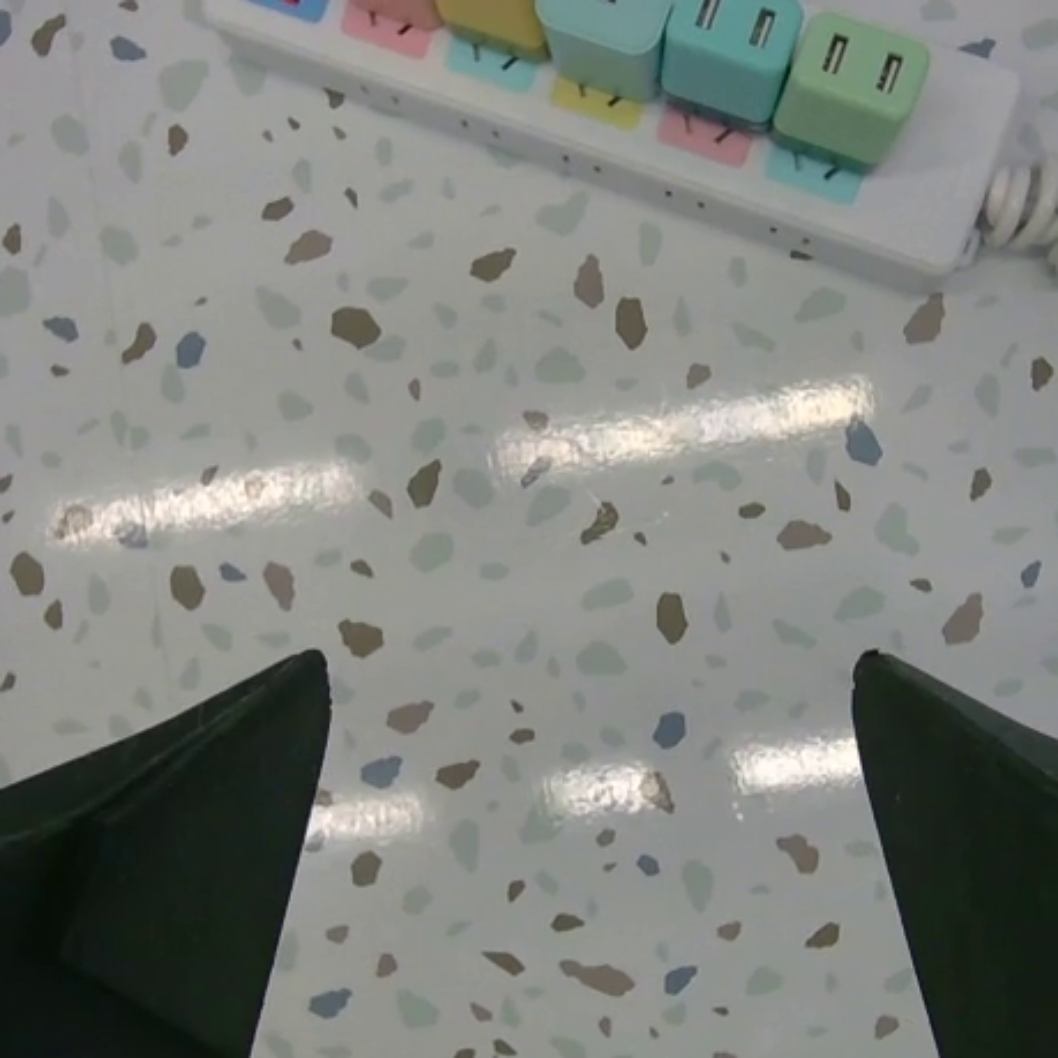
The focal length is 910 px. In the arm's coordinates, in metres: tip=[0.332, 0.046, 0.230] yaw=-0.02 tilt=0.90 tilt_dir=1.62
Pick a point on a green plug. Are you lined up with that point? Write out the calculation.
Green plug: pixel (858, 74)
Spot straight below the gripper: (636, 620)
Gap right in the picture ≈ 0.073 m
Gap up in the picture ≈ 0.174 m
Picture right, in the arm's axes = (cos(yaw), sin(yaw)) = (cos(-0.02), sin(-0.02)) = (1.000, -0.020)
Picture up, in the arm's axes = (-sin(yaw), cos(yaw)) = (0.020, 1.000)
Move = gap right × picture right + gap up × picture up = 0.073 × (1.000, -0.020) + 0.174 × (0.020, 1.000) = (0.076, 0.173) m
Goal = tip + move = (0.332, 0.046) + (0.076, 0.173) = (0.408, 0.219) m
Distance to move = √(0.076² + 0.173²) = 0.189 m
Lined up (within 0.02 m)? 0.189 ≥ 0.02, so no
